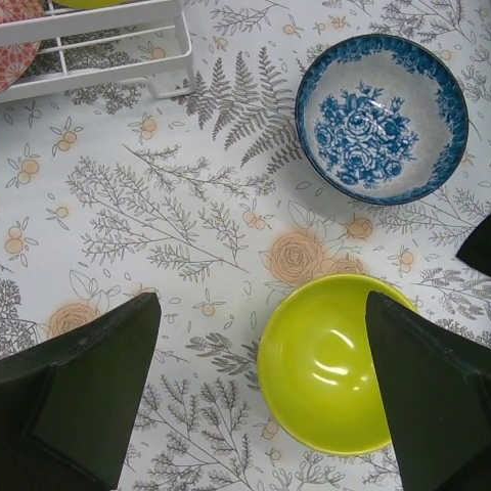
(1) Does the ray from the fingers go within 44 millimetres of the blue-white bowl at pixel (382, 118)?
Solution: Nope.
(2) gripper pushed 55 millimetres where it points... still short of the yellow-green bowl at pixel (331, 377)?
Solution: Nope.
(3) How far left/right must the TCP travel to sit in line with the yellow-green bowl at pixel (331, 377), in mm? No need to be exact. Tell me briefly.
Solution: About 48 millimetres to the right.
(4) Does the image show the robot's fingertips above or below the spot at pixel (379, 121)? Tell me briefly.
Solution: The robot's fingertips appear below the spot at pixel (379, 121) in the image.
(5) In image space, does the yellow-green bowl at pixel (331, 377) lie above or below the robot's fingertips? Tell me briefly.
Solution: The yellow-green bowl at pixel (331, 377) appears below the robot's fingertips in the image.
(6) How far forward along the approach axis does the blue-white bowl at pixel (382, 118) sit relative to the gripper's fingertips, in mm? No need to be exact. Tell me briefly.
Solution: The blue-white bowl at pixel (382, 118): 199 millimetres.
